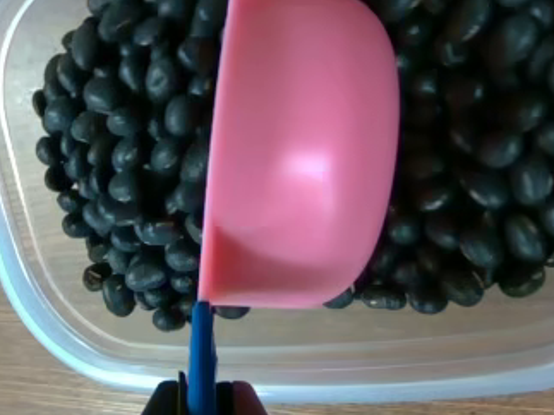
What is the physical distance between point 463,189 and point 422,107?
2.1cm

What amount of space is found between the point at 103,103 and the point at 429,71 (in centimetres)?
8.0

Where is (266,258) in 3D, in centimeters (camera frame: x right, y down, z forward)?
(-0.2, 1.0, 11.1)

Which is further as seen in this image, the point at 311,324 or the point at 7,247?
the point at 311,324

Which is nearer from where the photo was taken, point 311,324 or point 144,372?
point 144,372

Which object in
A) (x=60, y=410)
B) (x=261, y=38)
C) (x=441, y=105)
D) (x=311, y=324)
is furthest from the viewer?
(x=60, y=410)

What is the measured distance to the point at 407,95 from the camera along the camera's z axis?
135 mm

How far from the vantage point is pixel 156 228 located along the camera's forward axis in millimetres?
142

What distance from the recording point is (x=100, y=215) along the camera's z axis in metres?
0.152

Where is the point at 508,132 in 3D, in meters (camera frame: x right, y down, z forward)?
(0.049, -0.016, 0.125)

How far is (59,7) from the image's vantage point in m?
0.140

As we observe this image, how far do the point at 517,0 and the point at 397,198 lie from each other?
0.159 feet

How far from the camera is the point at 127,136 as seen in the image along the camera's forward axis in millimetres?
141

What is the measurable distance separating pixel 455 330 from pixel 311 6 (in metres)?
0.118

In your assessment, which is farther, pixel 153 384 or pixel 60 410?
pixel 60 410

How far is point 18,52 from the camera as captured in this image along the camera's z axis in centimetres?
14.2

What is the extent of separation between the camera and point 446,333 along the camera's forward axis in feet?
0.607

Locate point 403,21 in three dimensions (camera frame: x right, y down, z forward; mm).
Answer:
(28, -43, 131)

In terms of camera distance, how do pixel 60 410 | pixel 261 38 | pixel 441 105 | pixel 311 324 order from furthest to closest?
pixel 60 410 → pixel 311 324 → pixel 441 105 → pixel 261 38

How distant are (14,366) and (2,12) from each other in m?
0.184

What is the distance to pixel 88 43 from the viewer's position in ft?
0.461

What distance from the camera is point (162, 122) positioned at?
5.44 inches

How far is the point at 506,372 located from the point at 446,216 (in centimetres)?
3.6
